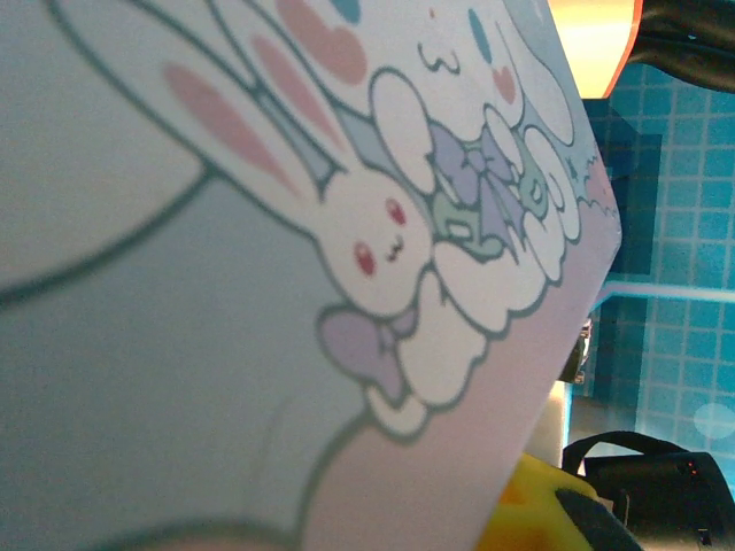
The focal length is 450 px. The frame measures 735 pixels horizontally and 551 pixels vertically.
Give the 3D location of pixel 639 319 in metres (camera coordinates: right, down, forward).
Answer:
(0.343, 0.057, 0.560)

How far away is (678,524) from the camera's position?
7.88 inches

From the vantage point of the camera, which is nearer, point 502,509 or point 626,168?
point 502,509

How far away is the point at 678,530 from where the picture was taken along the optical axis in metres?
0.199

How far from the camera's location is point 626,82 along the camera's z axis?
555mm

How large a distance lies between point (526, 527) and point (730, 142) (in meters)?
0.652

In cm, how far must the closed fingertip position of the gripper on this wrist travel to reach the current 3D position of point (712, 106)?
64.4

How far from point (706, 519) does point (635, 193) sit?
456 mm

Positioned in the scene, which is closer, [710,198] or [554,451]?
[554,451]

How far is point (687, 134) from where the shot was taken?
0.537 m

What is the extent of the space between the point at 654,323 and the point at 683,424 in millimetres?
129

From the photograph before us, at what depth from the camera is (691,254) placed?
0.540 meters

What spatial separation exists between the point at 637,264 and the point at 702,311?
9.1cm

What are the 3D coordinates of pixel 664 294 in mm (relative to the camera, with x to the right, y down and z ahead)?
(369, 24, 550)

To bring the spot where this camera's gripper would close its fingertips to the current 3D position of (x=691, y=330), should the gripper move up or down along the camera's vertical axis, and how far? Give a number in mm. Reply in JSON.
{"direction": "down", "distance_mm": 33}

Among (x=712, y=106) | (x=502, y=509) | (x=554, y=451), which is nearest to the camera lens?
(x=502, y=509)

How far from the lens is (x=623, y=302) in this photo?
1.851 feet

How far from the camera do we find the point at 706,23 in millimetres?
357

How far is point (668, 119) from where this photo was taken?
21.38 inches

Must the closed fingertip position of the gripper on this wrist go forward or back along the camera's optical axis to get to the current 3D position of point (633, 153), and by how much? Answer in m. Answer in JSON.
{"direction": "forward", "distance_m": 0.463}

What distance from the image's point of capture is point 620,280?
56.5 cm

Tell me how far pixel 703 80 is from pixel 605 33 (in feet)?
0.396

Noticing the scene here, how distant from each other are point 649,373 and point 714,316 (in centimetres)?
10.1

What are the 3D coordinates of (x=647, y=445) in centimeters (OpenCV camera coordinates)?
(14.1, 8.6, 22.3)

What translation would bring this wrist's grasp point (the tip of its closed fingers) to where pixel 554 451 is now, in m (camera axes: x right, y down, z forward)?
(0.076, 0.039, 0.091)

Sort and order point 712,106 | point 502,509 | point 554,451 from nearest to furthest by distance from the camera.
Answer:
point 502,509 → point 554,451 → point 712,106
